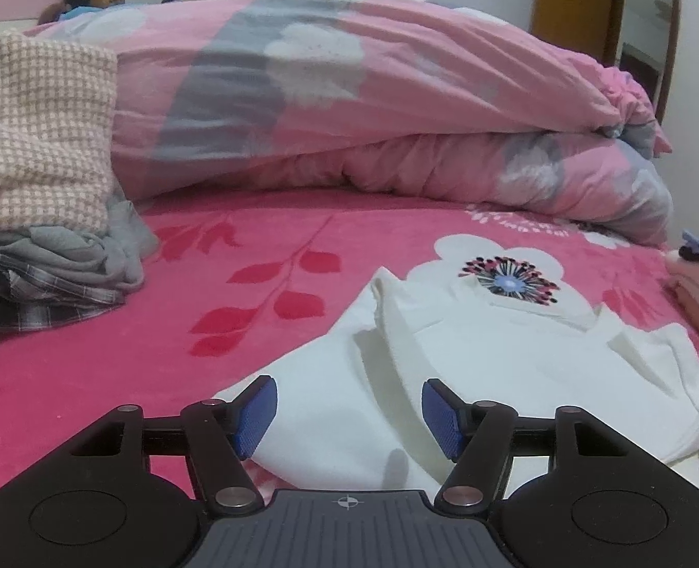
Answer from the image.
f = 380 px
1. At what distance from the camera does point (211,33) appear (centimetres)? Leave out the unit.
38.9
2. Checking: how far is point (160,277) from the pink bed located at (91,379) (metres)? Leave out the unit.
0.153
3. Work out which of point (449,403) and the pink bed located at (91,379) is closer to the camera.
point (449,403)
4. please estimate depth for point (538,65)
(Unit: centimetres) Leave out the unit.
46.4
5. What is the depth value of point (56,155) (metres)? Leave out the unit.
0.283
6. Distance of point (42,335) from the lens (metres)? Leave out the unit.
0.246
